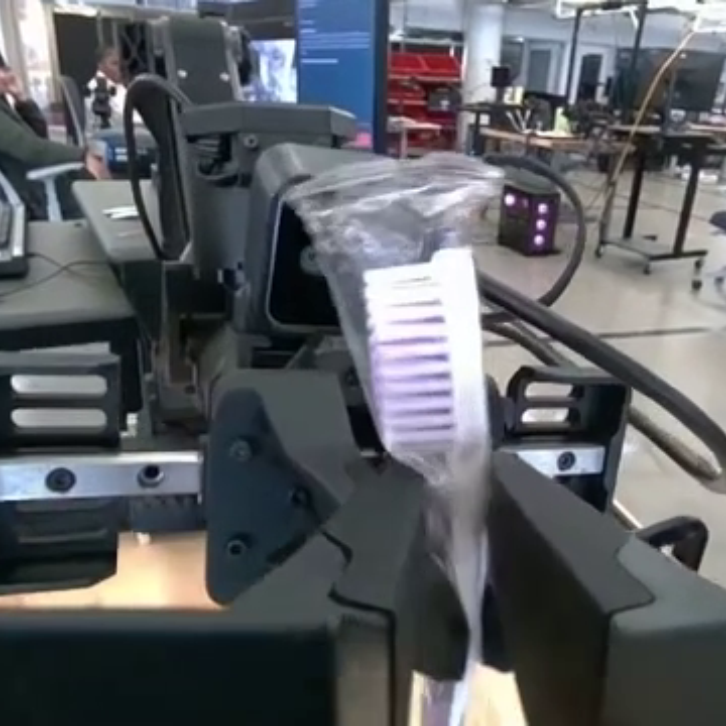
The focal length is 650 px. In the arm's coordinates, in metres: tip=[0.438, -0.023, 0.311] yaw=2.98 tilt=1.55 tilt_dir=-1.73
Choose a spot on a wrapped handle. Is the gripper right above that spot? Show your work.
Wrapped handle: pixel (450, 535)
Spot straight below the gripper: (454, 475)
Offset right in the picture ≈ -0.001 m
Offset up in the picture ≈ -0.010 m
Picture right, in the arm's axes = (cos(yaw), sin(yaw)) = (cos(2.98), sin(2.98)) = (-0.987, 0.161)
Picture up, in the arm's axes = (-sin(yaw), cos(yaw)) = (-0.161, -0.987)
Move = offset right × picture right + offset up × picture up = -0.001 × (-0.987, 0.161) + (-0.010) × (-0.161, -0.987) = (0.003, 0.010) m
Goal = tip + move = (0.438, -0.023) + (0.003, 0.010) = (0.441, -0.013) m
Distance to move = √(0.003² + 0.010²) = 0.010 m
Lined up (within 0.02 m)? 0.010 < 0.02, so yes
